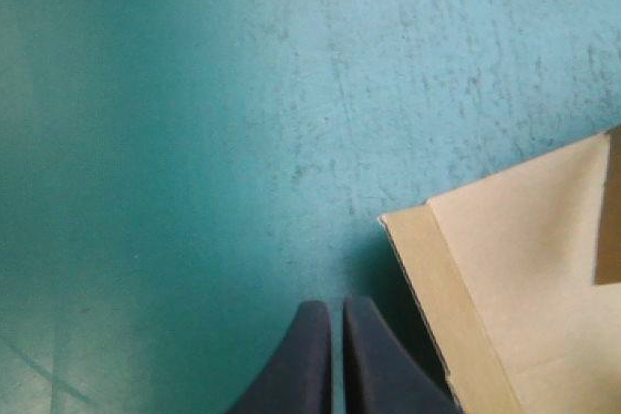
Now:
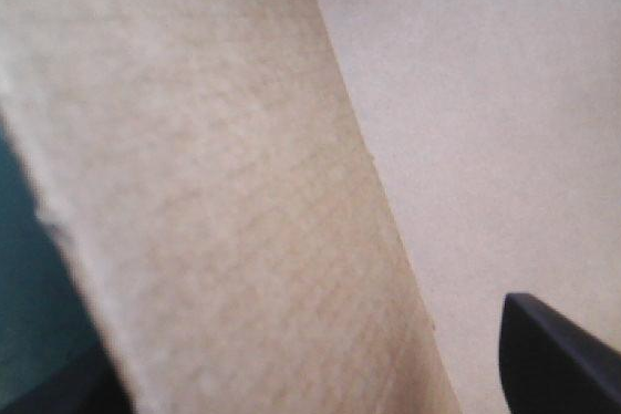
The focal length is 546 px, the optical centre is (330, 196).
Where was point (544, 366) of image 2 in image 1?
on the gripper
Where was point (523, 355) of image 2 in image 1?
on the gripper
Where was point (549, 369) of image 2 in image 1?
on the gripper
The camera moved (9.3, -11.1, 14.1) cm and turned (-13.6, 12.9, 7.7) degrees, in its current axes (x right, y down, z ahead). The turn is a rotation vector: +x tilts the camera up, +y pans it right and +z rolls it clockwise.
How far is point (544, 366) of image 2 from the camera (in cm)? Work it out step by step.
In image 1: it moves with the camera, so can't triangulate
Depth ≈ 9.8 cm
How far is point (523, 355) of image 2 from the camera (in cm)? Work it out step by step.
In image 1: it moves with the camera, so can't triangulate
Depth ≈ 10.6 cm
